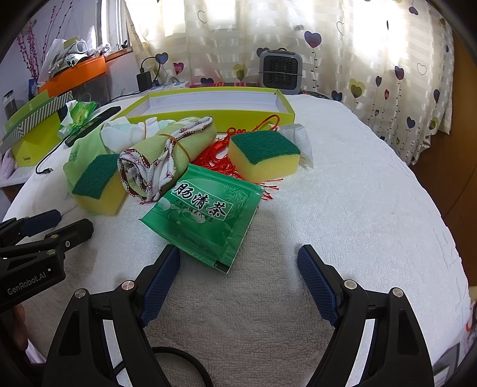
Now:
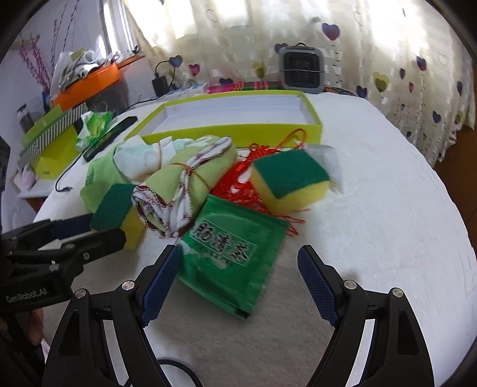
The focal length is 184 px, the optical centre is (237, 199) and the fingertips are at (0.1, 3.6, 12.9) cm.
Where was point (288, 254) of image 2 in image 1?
[264, 215]
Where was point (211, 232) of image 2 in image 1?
[191, 191]
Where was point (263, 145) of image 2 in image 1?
[240, 129]
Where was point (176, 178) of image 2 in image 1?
[161, 145]
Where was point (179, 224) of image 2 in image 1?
[161, 182]
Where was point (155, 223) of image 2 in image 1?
[136, 189]
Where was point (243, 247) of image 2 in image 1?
[221, 205]
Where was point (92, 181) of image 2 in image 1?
[76, 157]
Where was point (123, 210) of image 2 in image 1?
[107, 175]
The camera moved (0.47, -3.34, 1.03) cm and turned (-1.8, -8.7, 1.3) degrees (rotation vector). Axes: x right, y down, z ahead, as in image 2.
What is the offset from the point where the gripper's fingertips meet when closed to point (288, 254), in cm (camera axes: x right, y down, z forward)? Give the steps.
Same point in image 1: (264, 215)
Lens distortion: too large to triangulate
Depth by eye ≈ 12.7 cm
Right of the camera ≈ 3.8 cm
Down from the camera ≈ 4.0 cm
Offset = (right, down, depth) − fingertips = (3.8, 4.0, 12.7) − (0.1, 3.6, 12.9) = (3.7, 0.4, -0.2) cm
Between the fingers? maybe
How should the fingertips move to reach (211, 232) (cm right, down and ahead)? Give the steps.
Same point in image 1: (191, 191)
Lens distortion: small
Without the rotation = (191, 191) rotated by (1.8, 8.7, -1.3) degrees = (220, 186)
Parallax in y = 186 − 232 = -46 px
Pixels from centre = 186 − 199 = -13 px
Depth = (focal length × move down − pixels from centre × move ahead) / parallax = (184 × (-3.34) − (-13) × 1.03) / (-46) = (-614.56 − (-13.39)) / (-46) = -601.17 / (-46) = 13.1 cm
Right of the camera = (x − centre x) × depth / focal length = (211 − 237) × 13.1 / 184 = -1.9 cm
Down from the camera = (y − centre y) × depth / focal length = (232 − 199) × 13.1 / 184 = 2.3 cm
Offset = (right, down, depth) − fingertips = (-1.9, 2.3, 13.1) − (0.1, 3.6, 12.9) = (-2.0, -1.3, 0.2) cm
Between the fingers? maybe
